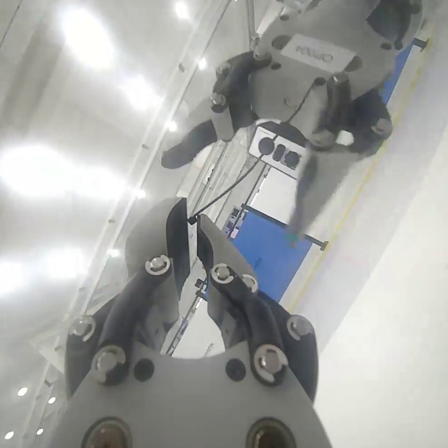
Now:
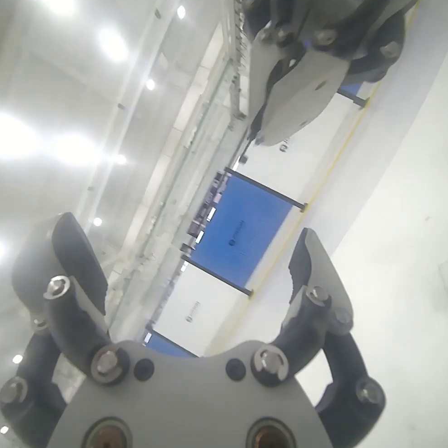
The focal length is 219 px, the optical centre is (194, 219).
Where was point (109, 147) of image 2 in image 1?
[132, 183]
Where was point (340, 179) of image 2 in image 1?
[360, 218]
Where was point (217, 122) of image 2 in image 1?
[234, 160]
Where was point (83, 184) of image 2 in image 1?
[105, 216]
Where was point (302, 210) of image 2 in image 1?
[322, 248]
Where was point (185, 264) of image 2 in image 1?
[199, 300]
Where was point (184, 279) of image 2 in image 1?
[197, 316]
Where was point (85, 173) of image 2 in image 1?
[107, 206]
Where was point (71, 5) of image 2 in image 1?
[106, 59]
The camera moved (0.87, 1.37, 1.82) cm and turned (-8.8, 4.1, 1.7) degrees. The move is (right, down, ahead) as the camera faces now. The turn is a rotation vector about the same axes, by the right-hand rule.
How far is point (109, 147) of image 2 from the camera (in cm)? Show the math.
Match in image 1: (132, 183)
Lens distortion: small
Without the rotation = (132, 183) rotated by (8.8, -4.1, -1.7) degrees = (110, 148)
Shift in x = 110 - 109 = 1 px, too small to triangulate
Depth ≈ 457.0 cm
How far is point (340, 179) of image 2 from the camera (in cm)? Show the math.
Match in image 1: (360, 218)
Lens distortion: too large to triangulate
Depth ≈ 239.4 cm
